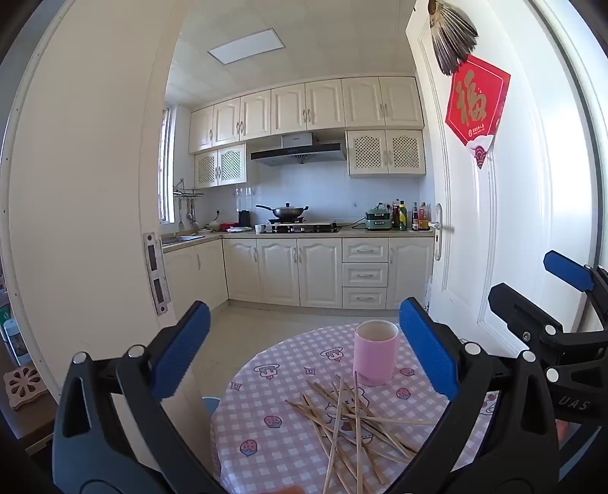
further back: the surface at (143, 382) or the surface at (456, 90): the surface at (456, 90)
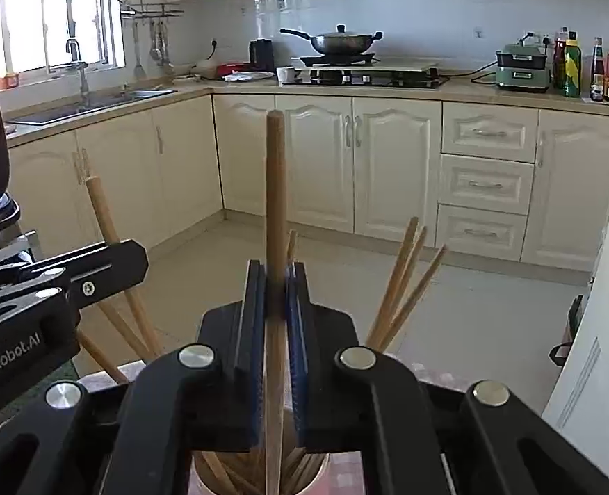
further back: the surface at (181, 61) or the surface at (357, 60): the surface at (181, 61)
